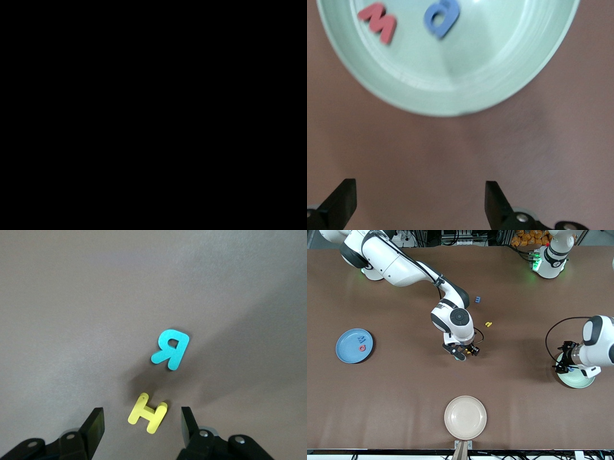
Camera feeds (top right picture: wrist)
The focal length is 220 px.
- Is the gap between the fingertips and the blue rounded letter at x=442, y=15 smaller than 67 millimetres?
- No.
